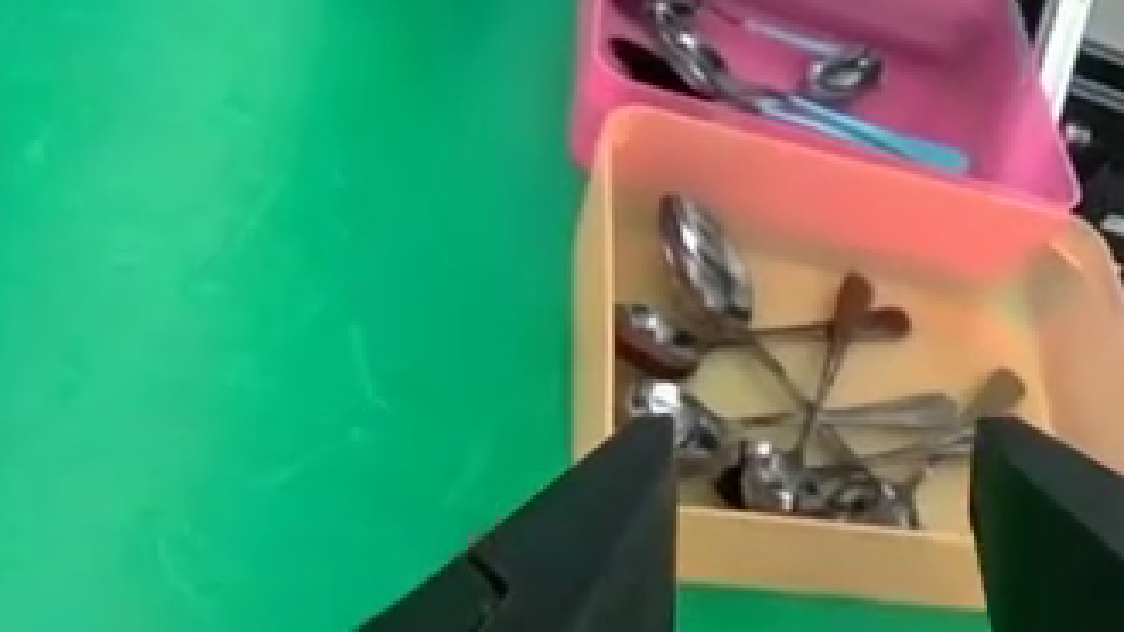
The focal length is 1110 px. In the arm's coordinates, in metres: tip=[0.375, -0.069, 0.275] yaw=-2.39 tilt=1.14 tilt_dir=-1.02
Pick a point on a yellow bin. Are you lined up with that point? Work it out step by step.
Yellow bin: pixel (1094, 346)
Going straight down, the gripper lands: below the picture
Error right in the picture: about 0.268 m
Error up in the picture: about 0.266 m
Picture right, in the arm's axes = (cos(yaw), sin(yaw)) = (cos(-2.39), sin(-2.39)) = (-0.731, -0.683)
Picture up, in the arm's axes = (-sin(yaw), cos(yaw)) = (0.683, -0.731)
Move = error right * picture right + error up * picture up = 0.268 * (-0.731, -0.683) + 0.266 * (0.683, -0.731) = (-0.014, -0.377) m
Target = tip + move = (0.375, -0.069) + (-0.014, -0.377) = (0.361, -0.446) m
Length of the move = sqrt((-0.014)^2 + (-0.377)^2) = 0.377 m
Lined up (within 0.02 m)? 0.377 >= 0.02, so no
